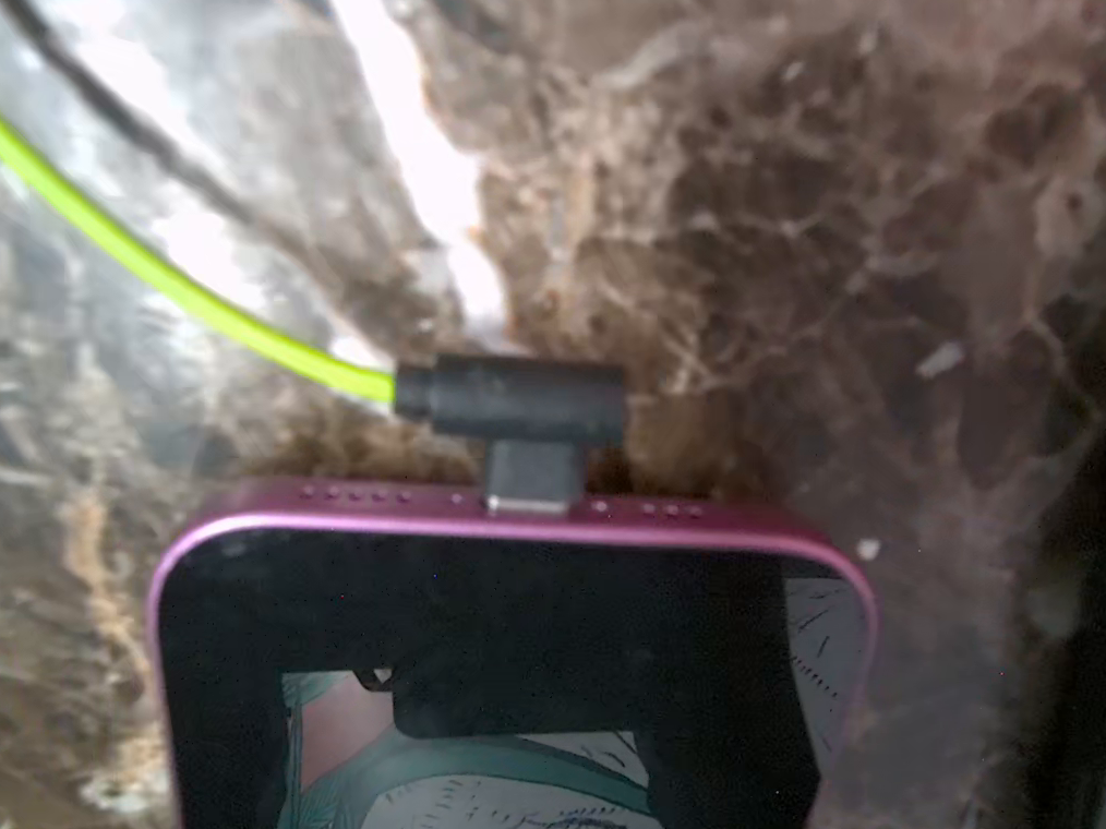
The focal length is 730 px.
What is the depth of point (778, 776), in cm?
7.8
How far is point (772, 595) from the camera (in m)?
0.069
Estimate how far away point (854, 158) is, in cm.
6.7
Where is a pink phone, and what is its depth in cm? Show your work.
Pixel: (508, 723)
Edges: (178, 791), (817, 791)
Apparent size = 817 − 178 = 639 px
True size ≈ 6.8 cm
Distance = focal length × true size ÷ apparent size = 730 × 6.8 ÷ 639 = 7.8 cm
